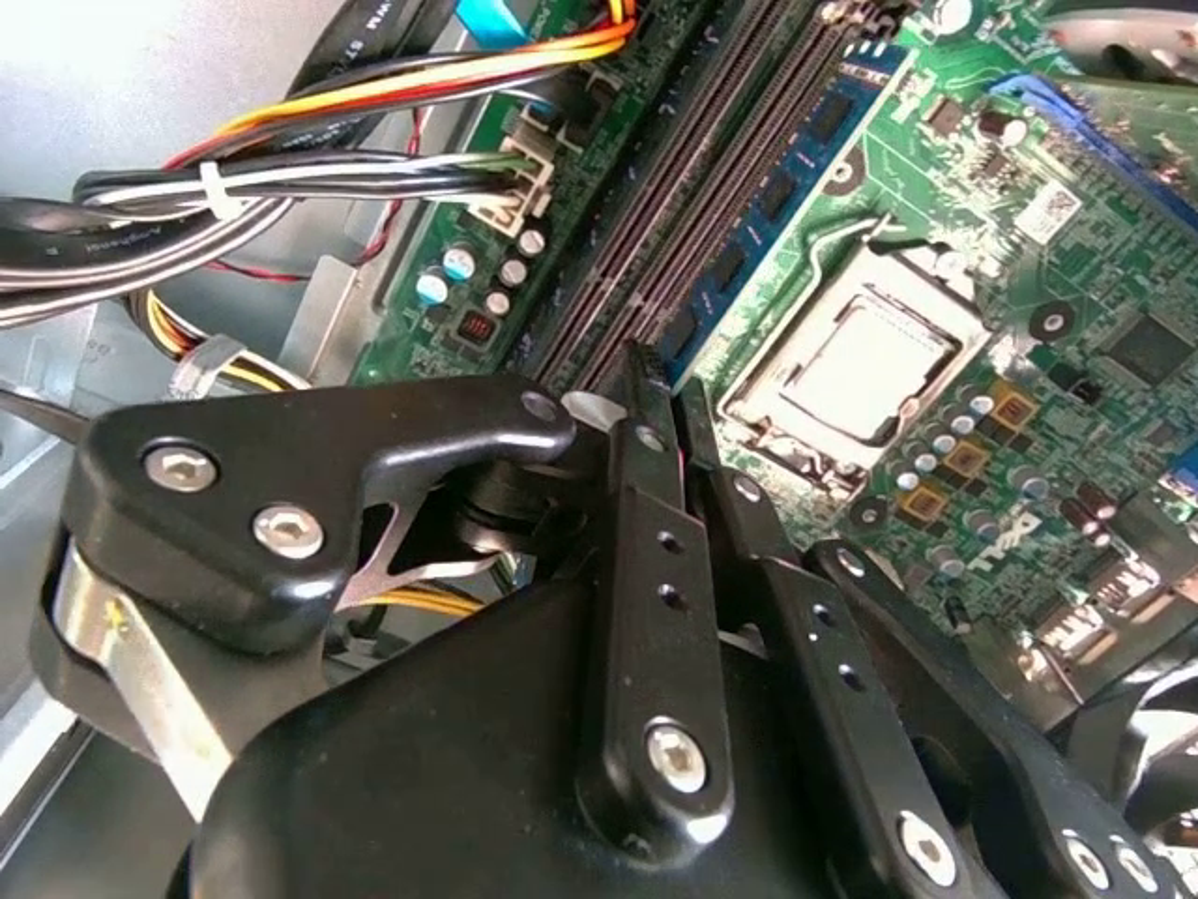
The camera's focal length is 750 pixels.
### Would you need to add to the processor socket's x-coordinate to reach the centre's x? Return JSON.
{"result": "no"}

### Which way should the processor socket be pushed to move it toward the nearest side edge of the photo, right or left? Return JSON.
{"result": "right"}

